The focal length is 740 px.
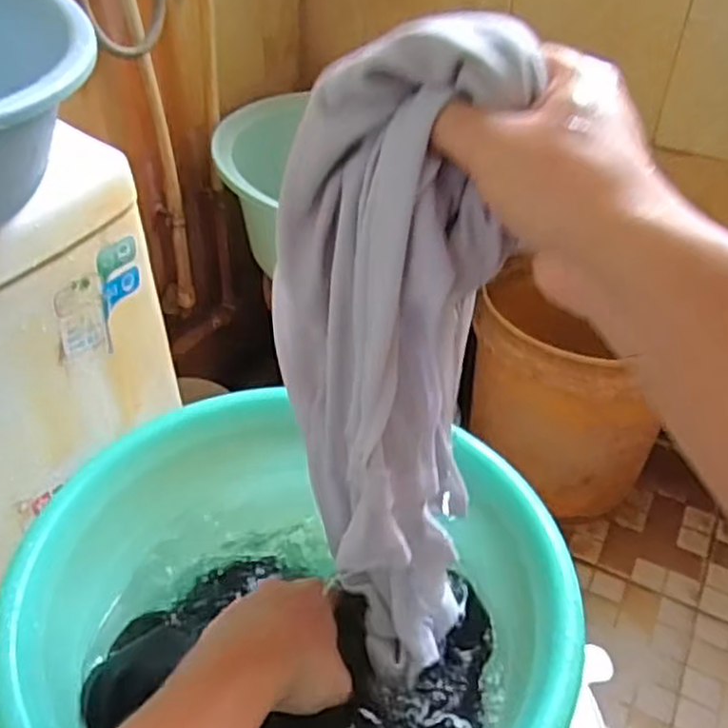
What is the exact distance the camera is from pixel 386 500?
389mm

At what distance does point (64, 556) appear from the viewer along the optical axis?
484 mm

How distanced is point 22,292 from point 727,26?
994 millimetres

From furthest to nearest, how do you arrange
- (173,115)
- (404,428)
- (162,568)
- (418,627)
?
(173,115), (162,568), (418,627), (404,428)

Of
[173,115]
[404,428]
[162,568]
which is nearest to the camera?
[404,428]

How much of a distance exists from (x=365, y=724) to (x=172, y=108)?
0.913m

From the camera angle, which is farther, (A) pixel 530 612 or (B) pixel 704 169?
(B) pixel 704 169

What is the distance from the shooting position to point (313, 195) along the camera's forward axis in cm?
37.5

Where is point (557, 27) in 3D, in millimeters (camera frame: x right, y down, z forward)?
(291, -508, 1114)

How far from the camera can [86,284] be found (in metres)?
0.623

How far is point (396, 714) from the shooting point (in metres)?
0.450

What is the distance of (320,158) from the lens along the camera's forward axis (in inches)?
14.23

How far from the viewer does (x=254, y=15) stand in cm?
113.4

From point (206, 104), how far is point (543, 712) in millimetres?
943

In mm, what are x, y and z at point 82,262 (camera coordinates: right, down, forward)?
(-235, -85, 612)

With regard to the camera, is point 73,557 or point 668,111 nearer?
point 73,557

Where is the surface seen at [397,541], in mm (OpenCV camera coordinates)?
(18, 96, 402)

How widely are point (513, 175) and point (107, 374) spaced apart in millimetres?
500

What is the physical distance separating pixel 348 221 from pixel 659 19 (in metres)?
0.921

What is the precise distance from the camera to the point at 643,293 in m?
0.249

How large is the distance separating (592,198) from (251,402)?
361 millimetres

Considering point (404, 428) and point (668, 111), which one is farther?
point (668, 111)

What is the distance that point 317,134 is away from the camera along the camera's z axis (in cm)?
35.5
